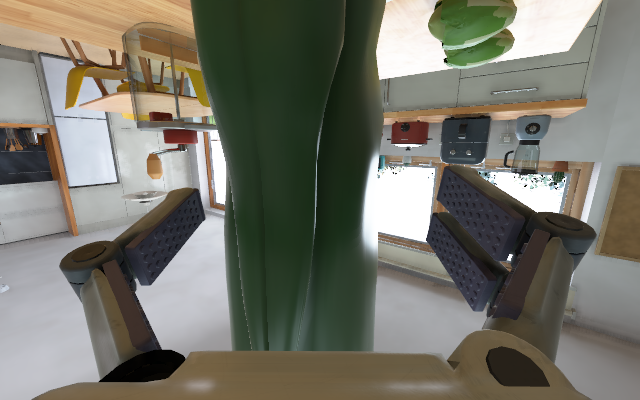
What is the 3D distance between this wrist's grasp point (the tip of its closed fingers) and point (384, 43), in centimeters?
47.9

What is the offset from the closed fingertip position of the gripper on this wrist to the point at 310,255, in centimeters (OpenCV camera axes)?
(-0.3, 1.9, -3.7)

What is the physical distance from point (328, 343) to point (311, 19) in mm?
121

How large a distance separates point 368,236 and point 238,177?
6.9 cm

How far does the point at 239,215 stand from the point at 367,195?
5.7 centimetres

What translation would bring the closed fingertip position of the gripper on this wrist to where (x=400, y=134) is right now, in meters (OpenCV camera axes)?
(0.646, -0.528, 1.868)

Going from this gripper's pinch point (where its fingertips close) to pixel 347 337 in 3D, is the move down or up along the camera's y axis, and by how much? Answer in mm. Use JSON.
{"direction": "down", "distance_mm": 61}

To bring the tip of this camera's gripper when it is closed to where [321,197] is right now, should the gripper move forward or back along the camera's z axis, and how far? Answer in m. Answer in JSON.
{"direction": "back", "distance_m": 0.034}

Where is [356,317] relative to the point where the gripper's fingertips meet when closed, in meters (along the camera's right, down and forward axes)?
(0.018, 0.053, -0.012)

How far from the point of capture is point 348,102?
0.096 m

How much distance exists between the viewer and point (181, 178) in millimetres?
4621

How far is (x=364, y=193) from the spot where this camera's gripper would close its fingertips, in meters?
0.030

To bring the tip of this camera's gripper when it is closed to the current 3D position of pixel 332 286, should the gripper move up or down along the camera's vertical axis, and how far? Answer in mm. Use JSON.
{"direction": "down", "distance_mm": 34}

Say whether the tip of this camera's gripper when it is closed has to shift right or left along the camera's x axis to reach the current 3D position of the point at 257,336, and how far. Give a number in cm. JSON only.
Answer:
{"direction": "left", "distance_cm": 2.6}

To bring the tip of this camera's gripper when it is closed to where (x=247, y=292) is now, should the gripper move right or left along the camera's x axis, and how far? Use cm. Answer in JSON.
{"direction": "left", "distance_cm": 2.9}

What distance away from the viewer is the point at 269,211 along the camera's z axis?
0.092 m

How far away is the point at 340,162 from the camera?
0.317ft

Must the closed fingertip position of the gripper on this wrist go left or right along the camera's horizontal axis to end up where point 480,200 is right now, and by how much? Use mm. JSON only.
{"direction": "right", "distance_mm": 61}

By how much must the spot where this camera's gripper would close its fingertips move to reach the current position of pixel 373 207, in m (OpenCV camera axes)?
(0.029, 0.002, 0.002)

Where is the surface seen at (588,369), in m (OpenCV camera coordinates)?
(1.594, 1.006, 1.479)
